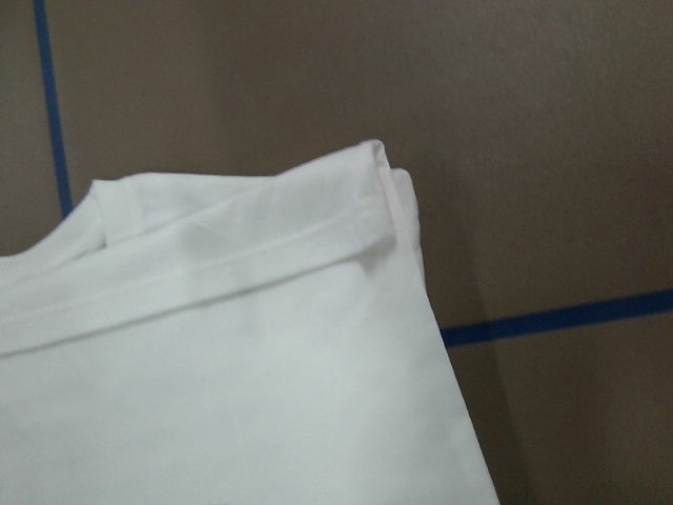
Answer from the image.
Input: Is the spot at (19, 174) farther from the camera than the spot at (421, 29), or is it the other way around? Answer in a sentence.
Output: Between the spot at (19, 174) and the spot at (421, 29), the object deeper in the scene is the spot at (19, 174).
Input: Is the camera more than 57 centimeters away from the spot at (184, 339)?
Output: No
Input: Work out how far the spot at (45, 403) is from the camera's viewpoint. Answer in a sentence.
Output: The distance from the camera to the spot at (45, 403) is 32.1 centimeters.
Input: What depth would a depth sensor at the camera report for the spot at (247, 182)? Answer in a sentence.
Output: The estimated depth of the spot at (247, 182) from the camera is 27.9 centimeters.
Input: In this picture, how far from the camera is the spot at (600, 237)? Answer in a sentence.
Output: The spot at (600, 237) has a depth from the camera of 23.0 centimeters.
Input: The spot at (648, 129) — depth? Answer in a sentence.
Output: The estimated depth of the spot at (648, 129) from the camera is 22.6 centimeters.
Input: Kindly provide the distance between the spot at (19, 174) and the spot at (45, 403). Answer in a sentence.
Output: As the crow flies, the spot at (19, 174) to the spot at (45, 403) is 16.0 centimeters.
